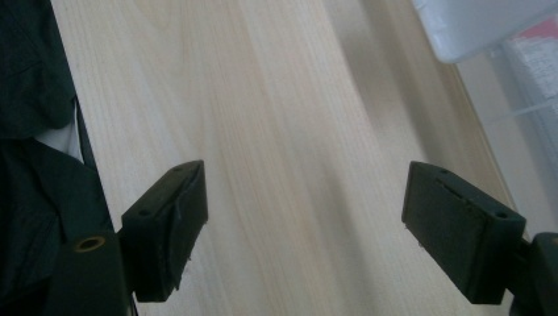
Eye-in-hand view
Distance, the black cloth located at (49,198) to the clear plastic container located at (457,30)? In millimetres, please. 313 millimetres
